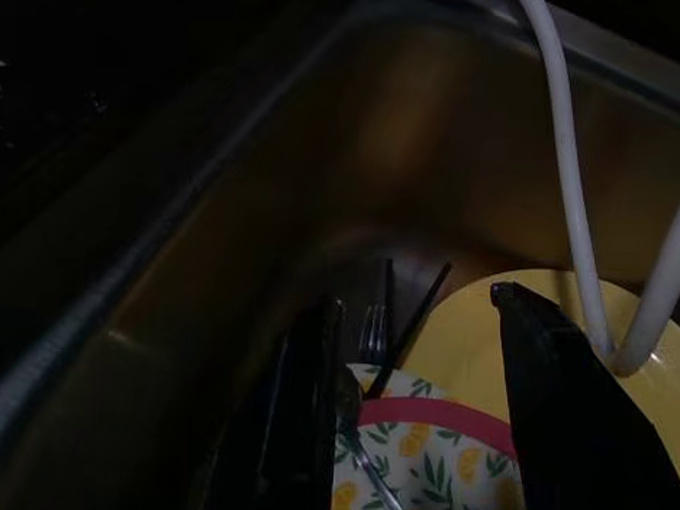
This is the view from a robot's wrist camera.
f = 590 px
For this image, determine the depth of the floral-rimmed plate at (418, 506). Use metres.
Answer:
0.30 metres
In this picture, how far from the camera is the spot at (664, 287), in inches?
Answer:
8 inches
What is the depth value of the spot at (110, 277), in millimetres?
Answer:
152 millimetres
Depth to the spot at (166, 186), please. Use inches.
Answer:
7 inches
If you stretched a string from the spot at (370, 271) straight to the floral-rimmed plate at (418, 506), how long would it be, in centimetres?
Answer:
16 centimetres
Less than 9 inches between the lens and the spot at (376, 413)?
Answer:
no
